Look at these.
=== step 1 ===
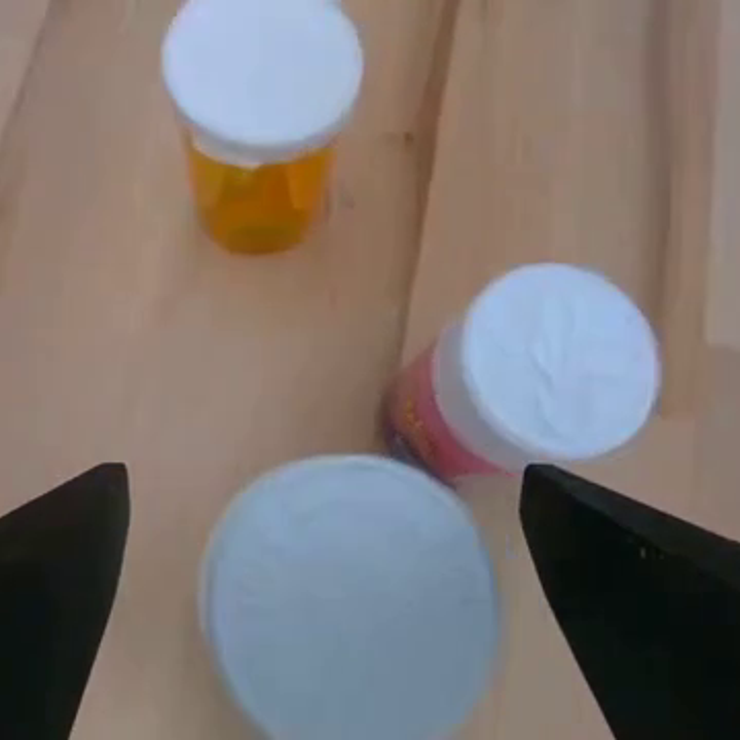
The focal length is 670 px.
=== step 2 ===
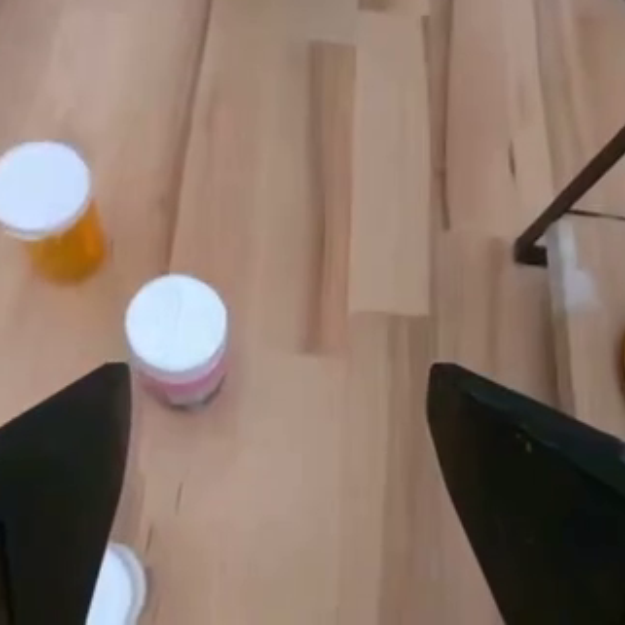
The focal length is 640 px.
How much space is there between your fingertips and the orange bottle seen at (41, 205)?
19.0 centimetres

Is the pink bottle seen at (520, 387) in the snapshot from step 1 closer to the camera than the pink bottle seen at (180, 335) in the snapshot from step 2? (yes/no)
Yes

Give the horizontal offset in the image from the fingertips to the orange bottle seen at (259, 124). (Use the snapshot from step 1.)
Left: 1.3 centimetres

